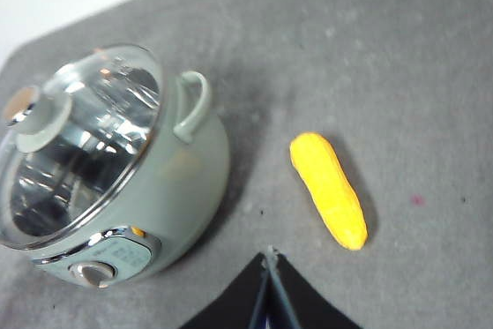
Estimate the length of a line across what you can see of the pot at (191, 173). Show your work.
Actual span ≈ 23.6 cm
Edges: (59, 278), (154, 60)
Apparent span = √((154 - 59)² + (278 - 60)²) = 238 px
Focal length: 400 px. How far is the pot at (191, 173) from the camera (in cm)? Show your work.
Depth = focal length · actual span / apparent span = 400 · 23.6 / 238 = 39.7 cm
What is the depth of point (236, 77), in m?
0.553
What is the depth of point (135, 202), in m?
0.353
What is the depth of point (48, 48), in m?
0.895
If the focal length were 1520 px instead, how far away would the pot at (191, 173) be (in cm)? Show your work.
Depth = focal length · actual span / apparent span = 1520 · 23.6 / 238 = 150.7 cm
